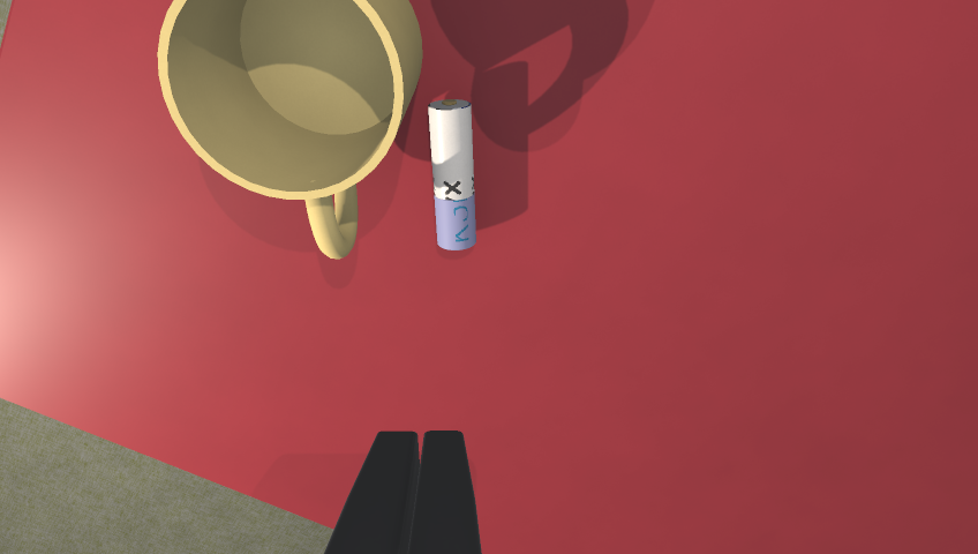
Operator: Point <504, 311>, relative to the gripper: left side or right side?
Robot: right
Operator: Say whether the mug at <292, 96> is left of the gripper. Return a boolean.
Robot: true
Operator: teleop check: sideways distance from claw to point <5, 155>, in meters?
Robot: 0.210 m to the left
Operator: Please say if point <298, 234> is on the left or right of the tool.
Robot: left
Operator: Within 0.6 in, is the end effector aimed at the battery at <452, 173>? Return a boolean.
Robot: false
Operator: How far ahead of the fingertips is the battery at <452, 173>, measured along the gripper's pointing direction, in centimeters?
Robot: 20.2 cm
